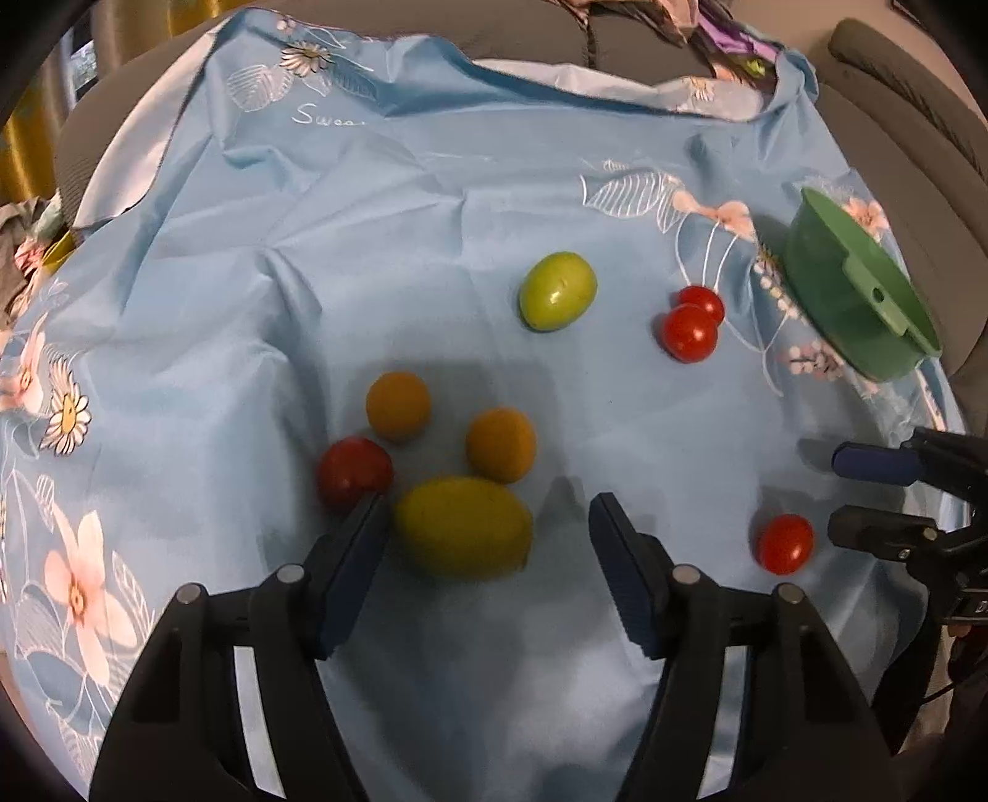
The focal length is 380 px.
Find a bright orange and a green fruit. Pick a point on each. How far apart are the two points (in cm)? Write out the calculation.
Bright orange: pixel (502, 435), depth ≈ 13.1 cm
Green fruit: pixel (557, 290), depth ≈ 16.3 cm
Difference across the image ≈ 6.7 cm
Depth difference = 16.3 - 13.1 = 3.2 cm
Total distance = sqrt(difference across the image^2 + depth difference^2) = sqrt(6.7^2 + 3.2^2) = 7.4 cm
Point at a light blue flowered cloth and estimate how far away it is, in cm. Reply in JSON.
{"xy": [347, 210], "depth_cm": 17.0}
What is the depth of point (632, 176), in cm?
22.7
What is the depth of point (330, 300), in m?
0.17
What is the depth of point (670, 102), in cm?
38.5
